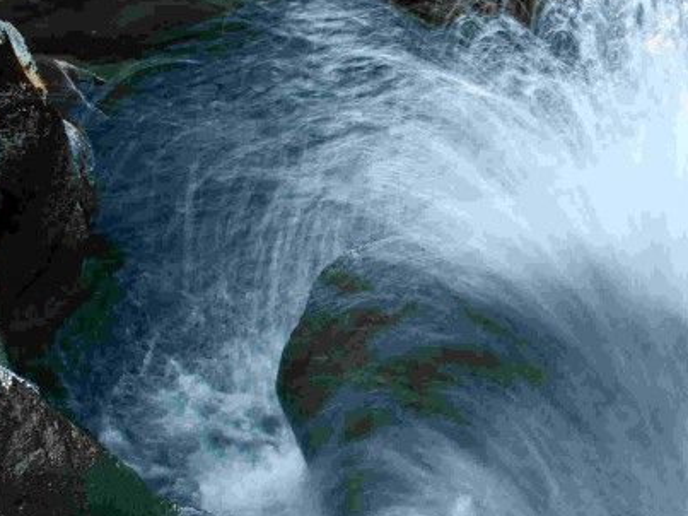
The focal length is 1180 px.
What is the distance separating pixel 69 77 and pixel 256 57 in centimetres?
169

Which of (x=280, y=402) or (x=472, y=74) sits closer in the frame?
(x=280, y=402)

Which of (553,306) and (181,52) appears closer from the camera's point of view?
(553,306)

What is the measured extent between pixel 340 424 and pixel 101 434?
152cm

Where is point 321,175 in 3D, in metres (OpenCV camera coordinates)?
(-0.15, -0.59, 8.47)

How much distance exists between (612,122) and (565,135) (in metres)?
0.36

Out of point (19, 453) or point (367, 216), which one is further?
point (367, 216)

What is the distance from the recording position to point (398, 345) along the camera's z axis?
18.3ft

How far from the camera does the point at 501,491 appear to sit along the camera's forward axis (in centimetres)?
487

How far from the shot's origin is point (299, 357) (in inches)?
231

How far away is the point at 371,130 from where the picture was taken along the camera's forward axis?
29.6 feet

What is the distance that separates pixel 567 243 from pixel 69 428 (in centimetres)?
287

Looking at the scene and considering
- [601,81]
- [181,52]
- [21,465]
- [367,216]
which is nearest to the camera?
[21,465]

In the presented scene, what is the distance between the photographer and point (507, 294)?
594 cm

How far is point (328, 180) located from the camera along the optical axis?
27.4 feet

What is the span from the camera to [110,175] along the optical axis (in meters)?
8.82

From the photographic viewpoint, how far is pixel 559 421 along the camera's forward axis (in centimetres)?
518

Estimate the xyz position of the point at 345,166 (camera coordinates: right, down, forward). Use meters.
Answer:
(0.02, -0.65, 8.50)

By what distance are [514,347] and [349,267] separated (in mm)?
1068

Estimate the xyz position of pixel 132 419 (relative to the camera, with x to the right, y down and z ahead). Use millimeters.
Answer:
(-1092, 844, 6386)

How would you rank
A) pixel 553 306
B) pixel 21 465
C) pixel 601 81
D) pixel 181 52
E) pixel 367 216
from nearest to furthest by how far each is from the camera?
pixel 21 465 < pixel 553 306 < pixel 367 216 < pixel 601 81 < pixel 181 52

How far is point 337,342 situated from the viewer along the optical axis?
576 cm

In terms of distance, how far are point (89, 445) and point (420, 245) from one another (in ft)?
7.13
